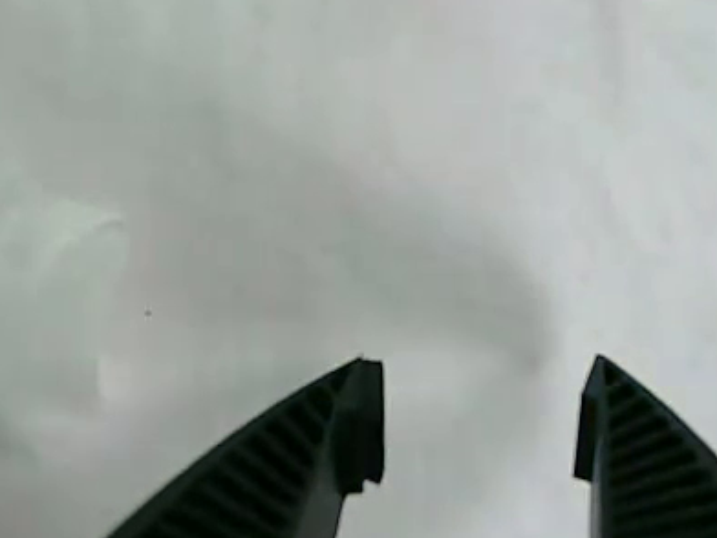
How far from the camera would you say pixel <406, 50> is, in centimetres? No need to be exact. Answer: 13 centimetres.
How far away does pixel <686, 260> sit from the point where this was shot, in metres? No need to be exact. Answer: 0.13 metres.
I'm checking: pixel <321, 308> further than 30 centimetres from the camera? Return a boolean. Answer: False
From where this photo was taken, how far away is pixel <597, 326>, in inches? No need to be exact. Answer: 5 inches.
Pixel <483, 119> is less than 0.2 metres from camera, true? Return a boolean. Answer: True
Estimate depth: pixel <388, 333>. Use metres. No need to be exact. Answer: 0.14 metres.
